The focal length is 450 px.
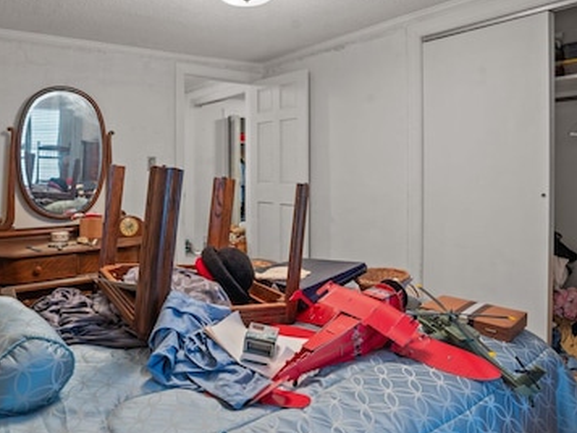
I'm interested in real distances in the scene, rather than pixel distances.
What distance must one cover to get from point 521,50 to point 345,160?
151 centimetres

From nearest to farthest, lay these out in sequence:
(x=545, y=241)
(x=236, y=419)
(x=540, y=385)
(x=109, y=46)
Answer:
(x=236, y=419)
(x=540, y=385)
(x=545, y=241)
(x=109, y=46)

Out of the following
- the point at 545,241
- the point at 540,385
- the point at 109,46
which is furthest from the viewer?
the point at 109,46

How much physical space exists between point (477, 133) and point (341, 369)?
7.26 ft

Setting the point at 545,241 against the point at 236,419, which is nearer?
the point at 236,419

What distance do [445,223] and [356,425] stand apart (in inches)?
93.6

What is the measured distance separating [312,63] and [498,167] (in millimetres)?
1871

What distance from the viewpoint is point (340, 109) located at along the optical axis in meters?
3.78

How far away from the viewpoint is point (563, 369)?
161cm

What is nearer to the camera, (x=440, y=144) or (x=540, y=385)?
(x=540, y=385)

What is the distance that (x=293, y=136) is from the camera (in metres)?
4.10

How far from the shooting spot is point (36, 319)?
112cm

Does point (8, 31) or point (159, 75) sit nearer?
point (8, 31)

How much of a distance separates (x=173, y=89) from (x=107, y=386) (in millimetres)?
3326

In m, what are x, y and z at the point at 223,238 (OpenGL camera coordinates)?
(-0.29, -0.09, -1.95)

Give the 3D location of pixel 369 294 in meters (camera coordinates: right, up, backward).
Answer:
(0.27, -0.26, -1.59)

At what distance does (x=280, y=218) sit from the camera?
168 inches

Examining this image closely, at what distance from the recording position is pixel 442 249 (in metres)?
3.23

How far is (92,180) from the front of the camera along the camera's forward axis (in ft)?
11.8

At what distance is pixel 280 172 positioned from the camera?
14.0 feet

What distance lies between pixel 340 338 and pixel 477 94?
2276 millimetres

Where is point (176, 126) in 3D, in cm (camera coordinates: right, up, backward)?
(-104, 84, -401)

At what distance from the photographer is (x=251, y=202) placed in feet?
14.9
